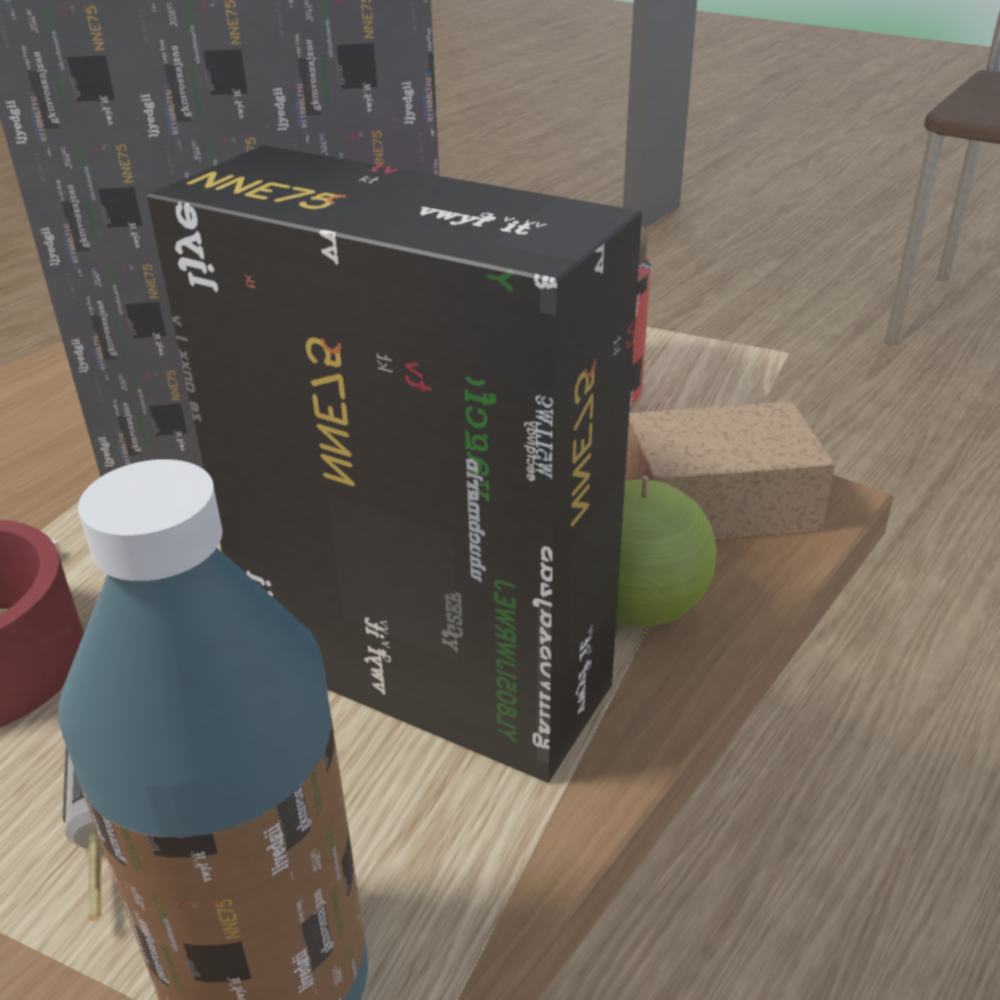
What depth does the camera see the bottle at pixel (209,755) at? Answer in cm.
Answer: 25.4 centimeters
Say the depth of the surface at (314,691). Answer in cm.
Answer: 27.6 centimeters
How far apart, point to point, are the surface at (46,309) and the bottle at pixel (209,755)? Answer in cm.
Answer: 241.1 centimeters
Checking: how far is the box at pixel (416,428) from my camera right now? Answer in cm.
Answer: 35.8 centimeters
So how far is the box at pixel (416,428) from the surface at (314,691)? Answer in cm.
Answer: 11.2 centimeters
